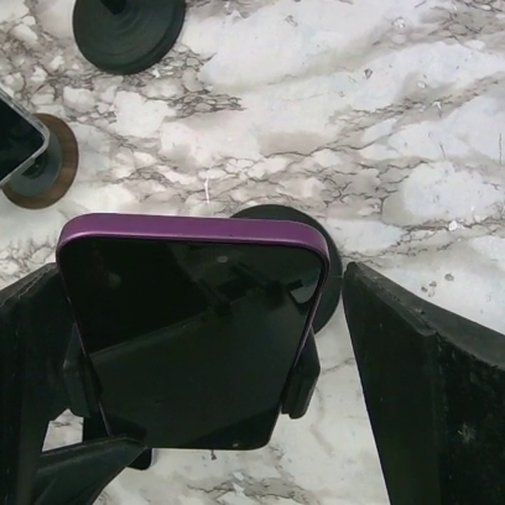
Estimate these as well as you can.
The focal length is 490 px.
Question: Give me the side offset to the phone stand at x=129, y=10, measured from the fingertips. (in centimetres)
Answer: I'd say 7.8 centimetres to the left.

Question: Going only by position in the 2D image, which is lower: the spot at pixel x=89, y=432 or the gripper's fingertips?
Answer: The spot at pixel x=89, y=432 is lower in the 2D image.

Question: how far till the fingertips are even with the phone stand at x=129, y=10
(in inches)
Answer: Still 13.2 inches.

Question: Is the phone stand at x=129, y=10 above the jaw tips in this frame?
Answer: Yes.

